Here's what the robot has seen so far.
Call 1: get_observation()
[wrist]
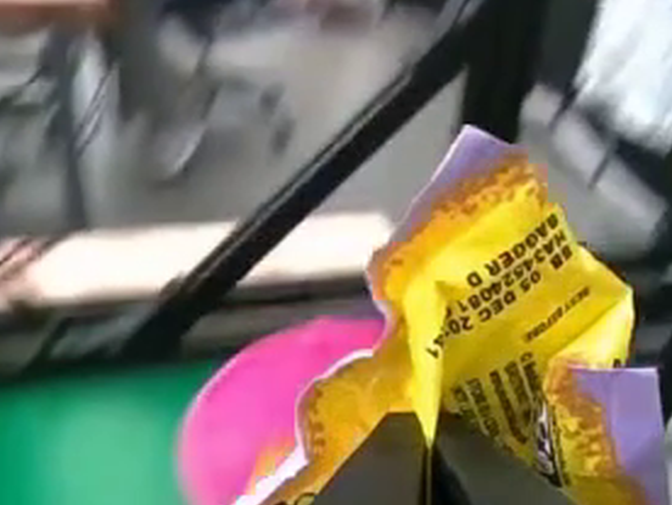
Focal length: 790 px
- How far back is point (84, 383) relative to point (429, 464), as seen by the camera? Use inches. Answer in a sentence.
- Point (84, 383) is farther from the camera than point (429, 464) by 16.6 inches.
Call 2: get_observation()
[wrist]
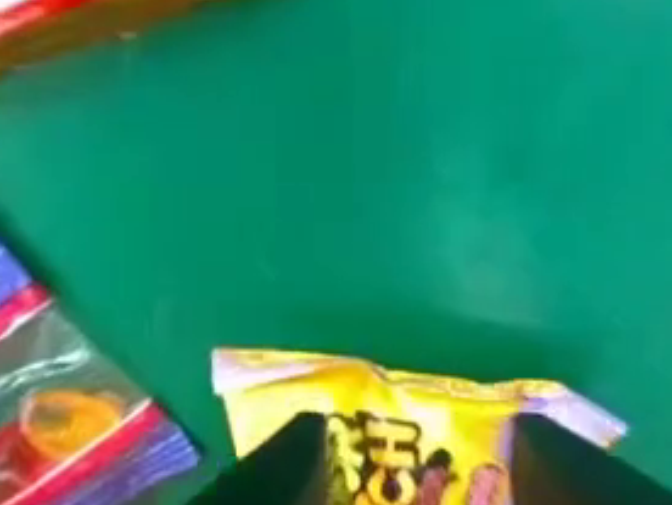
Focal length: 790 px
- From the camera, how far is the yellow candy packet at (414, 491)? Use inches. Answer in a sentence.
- The camera's distance to the yellow candy packet at (414, 491) comes out to 5.1 inches.
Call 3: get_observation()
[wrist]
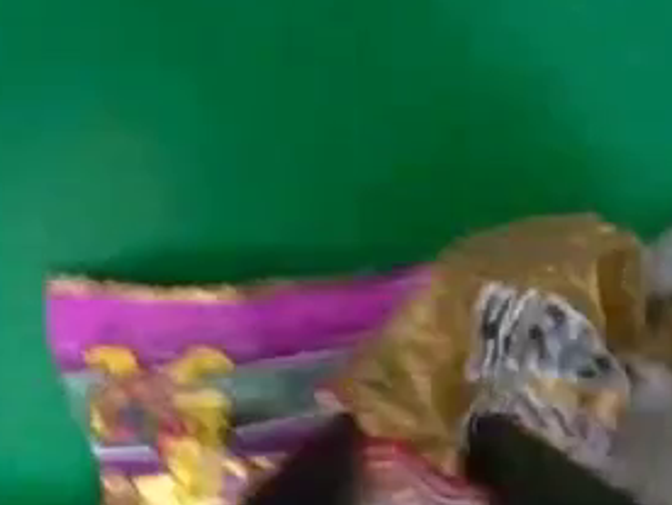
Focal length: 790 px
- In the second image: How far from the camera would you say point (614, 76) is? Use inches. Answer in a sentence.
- Point (614, 76) is at a depth of 5.0 inches.
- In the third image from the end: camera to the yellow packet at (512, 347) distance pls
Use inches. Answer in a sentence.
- The range from the camera to the yellow packet at (512, 347) is 4.4 inches.
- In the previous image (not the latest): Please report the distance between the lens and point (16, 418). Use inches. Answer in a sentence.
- From the lens, point (16, 418) is about 6.3 inches away.
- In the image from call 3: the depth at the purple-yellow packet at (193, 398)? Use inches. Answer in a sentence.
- Along the camera's viewing axis, the purple-yellow packet at (193, 398) is 4.7 inches out.
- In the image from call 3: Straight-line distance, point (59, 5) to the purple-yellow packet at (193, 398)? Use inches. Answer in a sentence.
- The purple-yellow packet at (193, 398) lies at a distance from point (59, 5) of about 2.3 inches.
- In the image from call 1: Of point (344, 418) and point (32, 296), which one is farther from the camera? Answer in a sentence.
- Ranking point (32, 296) and point (344, 418) by depth, the farther comes out as point (32, 296).
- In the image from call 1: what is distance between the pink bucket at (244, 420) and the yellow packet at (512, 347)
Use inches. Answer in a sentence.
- Measured point to point, the pink bucket at (244, 420) and the yellow packet at (512, 347) are 9.3 inches apart.
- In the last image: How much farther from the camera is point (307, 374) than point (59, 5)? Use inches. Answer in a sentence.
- Along the optical axis, point (307, 374) is offset behind point (59, 5) by 1.2 inches.
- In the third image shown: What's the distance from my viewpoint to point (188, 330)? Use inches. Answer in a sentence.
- Seen from the camera, point (188, 330) lies at a depth of 4.6 inches.
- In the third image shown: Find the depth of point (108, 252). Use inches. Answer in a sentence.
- The z-distance from the camera to point (108, 252) is 4.6 inches.
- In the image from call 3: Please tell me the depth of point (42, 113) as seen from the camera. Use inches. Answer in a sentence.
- In camera coordinates, point (42, 113) has a depth of 3.8 inches.
